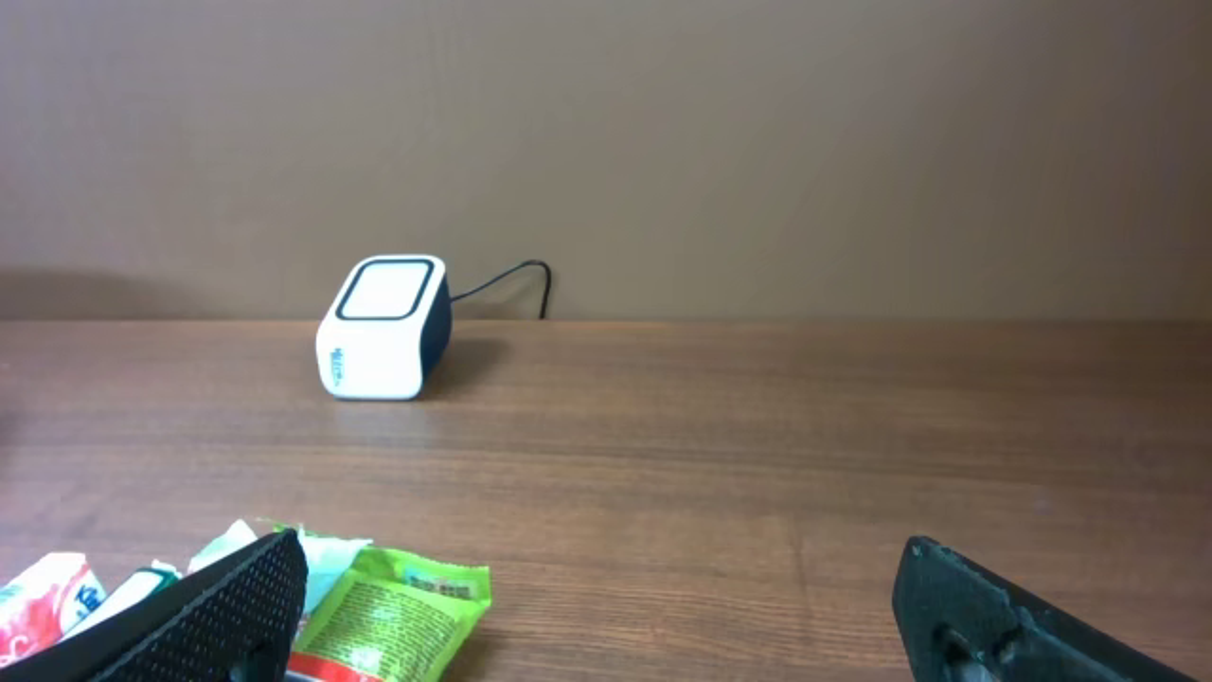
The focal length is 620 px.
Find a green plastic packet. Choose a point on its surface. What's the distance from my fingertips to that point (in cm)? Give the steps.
Where the fingertips would meet: at (599, 564), depth ~ 9.5 cm
Green plastic packet: at (398, 614), depth ~ 26.5 cm
Ahead = object depth - fingertip depth = 26.5 - 9.5 = 17.0 cm
Right of the fingertips ~ -8.7 cm
Down from the fingertips ~ 8.5 cm
Total distance = sqrt(ahead**2 + right**2 + down**2) = sqrt(17.0**2 + (-8.7)**2 + 8.5**2) = 20.9 cm
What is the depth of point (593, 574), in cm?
33.0
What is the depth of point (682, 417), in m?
0.464
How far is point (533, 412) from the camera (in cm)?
47.9
